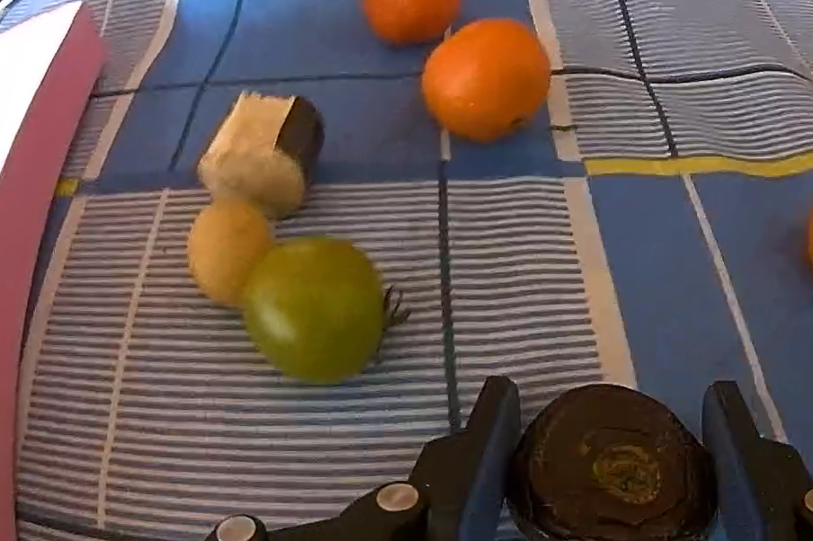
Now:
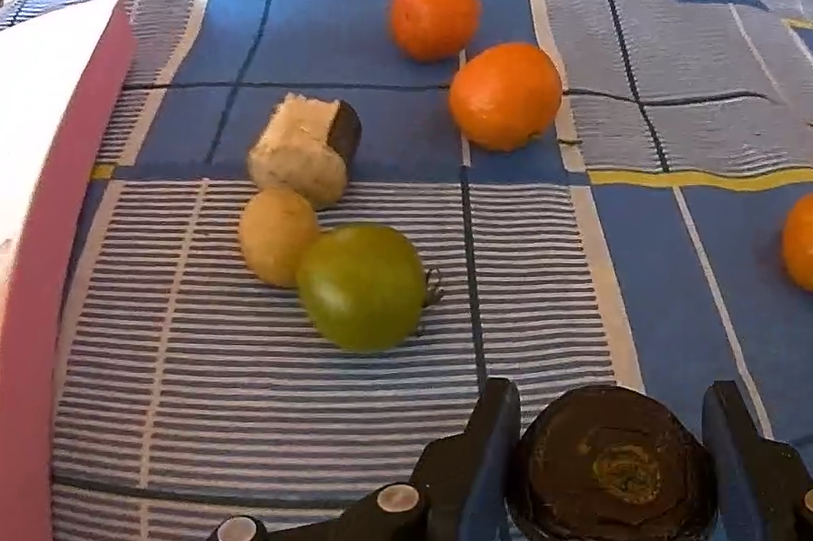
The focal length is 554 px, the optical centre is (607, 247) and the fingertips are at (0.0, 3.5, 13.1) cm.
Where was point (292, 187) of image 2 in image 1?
[246, 196]
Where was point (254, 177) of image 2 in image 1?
[207, 186]
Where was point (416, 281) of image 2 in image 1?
[373, 302]
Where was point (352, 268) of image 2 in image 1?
[300, 290]
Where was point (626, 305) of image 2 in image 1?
[623, 315]
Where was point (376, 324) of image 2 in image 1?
[328, 353]
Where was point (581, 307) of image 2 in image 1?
[572, 322]
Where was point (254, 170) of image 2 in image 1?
[206, 179]
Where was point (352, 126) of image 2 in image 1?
[311, 124]
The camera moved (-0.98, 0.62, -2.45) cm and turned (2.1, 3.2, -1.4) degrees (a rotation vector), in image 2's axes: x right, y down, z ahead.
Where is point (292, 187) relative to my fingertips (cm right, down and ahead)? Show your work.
Same point in image 1: (246, 196)
Lens distortion: too large to triangulate
Depth by eye ≈ 14.1 cm
Right of the camera ≈ -9.1 cm
Down from the camera ≈ -1.7 cm
From the fingertips = (right, down, depth) − fingertips = (-9.1, -1.7, 14.1) − (0.0, 3.5, 13.1) = (-9.1, -5.2, 1.0) cm
Between the fingers? no
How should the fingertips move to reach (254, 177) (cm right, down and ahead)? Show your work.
Same point in image 1: (207, 186)
Lens distortion: too large to triangulate
Depth by eye ≈ 14.2 cm
Right of the camera ≈ -10.7 cm
Down from the camera ≈ -2.1 cm
From the fingertips = (right, down, depth) − fingertips = (-10.7, -2.1, 14.2) − (0.0, 3.5, 13.1) = (-10.7, -5.6, 1.1) cm
Between the fingers? no
